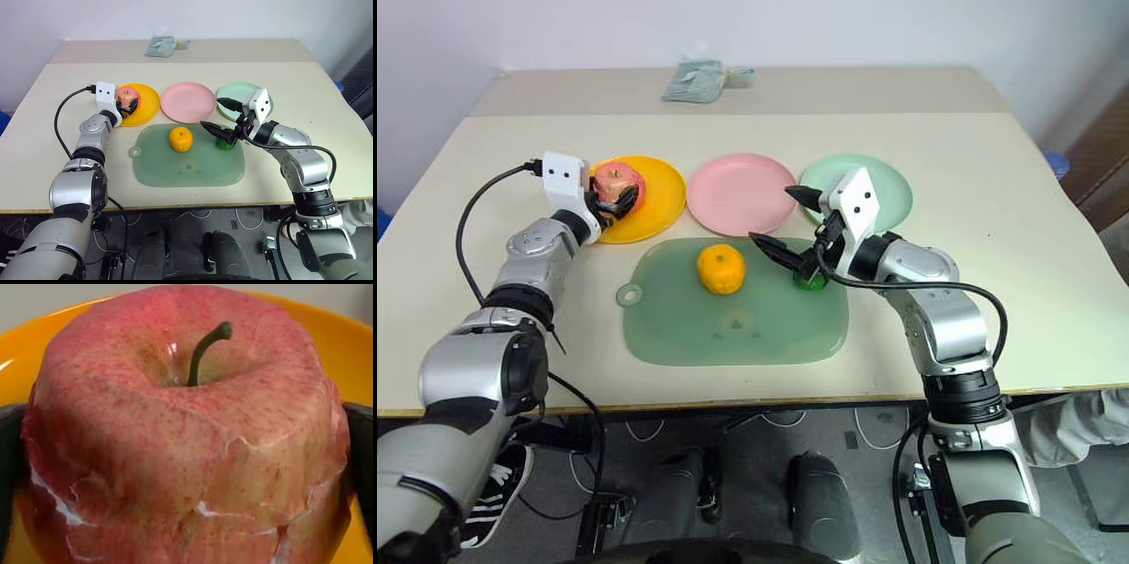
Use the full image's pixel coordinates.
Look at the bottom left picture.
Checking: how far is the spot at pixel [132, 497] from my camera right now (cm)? approx. 7.3 cm
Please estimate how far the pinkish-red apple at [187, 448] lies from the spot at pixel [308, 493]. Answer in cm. approx. 2.4 cm
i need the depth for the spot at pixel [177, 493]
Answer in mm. approx. 71 mm
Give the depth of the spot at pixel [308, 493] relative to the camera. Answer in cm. approx. 8.1 cm
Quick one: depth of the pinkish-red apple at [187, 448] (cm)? approx. 7.1 cm
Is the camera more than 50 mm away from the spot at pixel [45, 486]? yes
